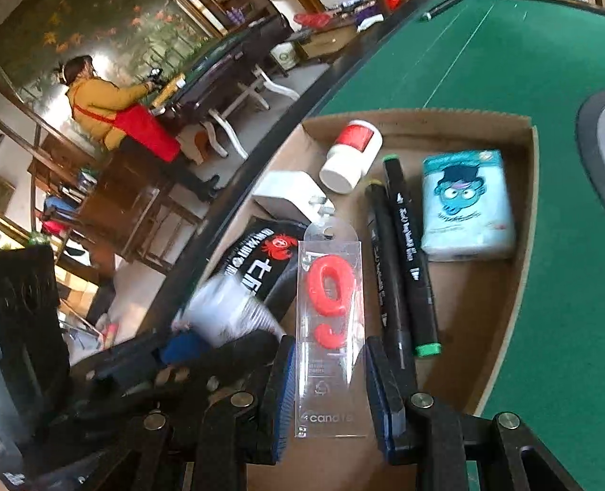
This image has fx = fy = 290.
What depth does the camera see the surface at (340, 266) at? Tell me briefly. Roughly 0.134m from the viewpoint.
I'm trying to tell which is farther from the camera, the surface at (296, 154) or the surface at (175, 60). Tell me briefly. The surface at (175, 60) is deeper.
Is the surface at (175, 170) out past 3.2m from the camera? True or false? False.
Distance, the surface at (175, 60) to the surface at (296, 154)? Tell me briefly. I'd say 3.028m.
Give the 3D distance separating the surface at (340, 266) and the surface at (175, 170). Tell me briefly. Somewhere around 1.906m.
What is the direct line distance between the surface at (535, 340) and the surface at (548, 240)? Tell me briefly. approx 0.061m
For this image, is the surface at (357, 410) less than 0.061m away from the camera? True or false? False.
